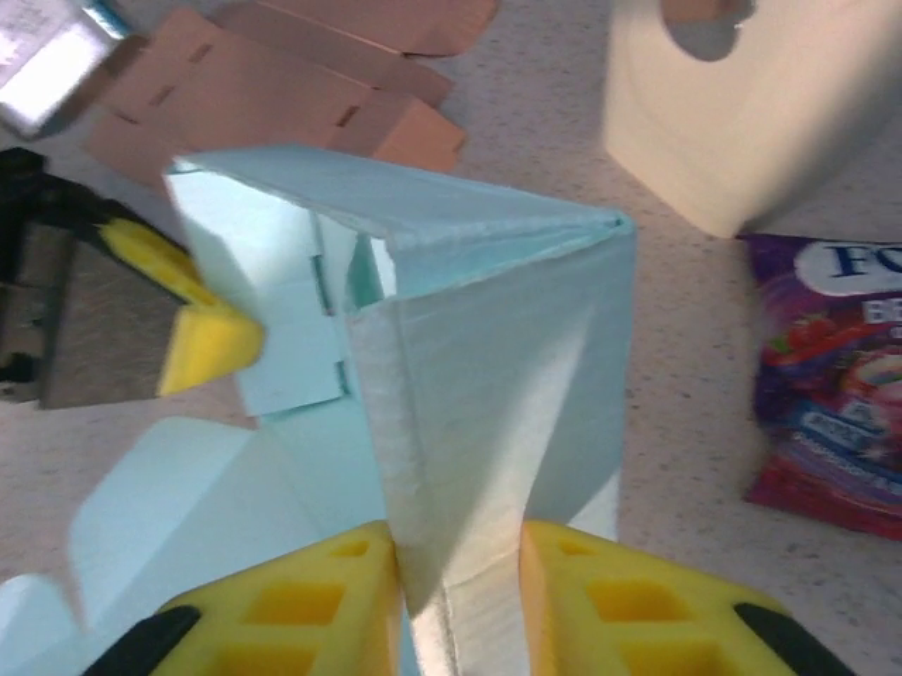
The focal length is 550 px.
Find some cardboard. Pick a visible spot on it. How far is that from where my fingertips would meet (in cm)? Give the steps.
Where the fingertips would meet: pixel (461, 548), depth ~ 9.3 cm
Cardboard: pixel (207, 88), depth ~ 40.4 cm
Ahead = object depth - fingertip depth = 40.4 - 9.3 = 31.1 cm
Right of the fingertips ~ -18.3 cm
Down from the fingertips ~ -22.4 cm
Straight-line distance = sqrt(ahead**2 + right**2 + down**2) = sqrt(31.1**2 + (-18.3)**2 + (-22.4)**2) = 42.5 cm
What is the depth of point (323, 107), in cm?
38.2
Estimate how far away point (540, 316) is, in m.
0.076
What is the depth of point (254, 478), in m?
0.274
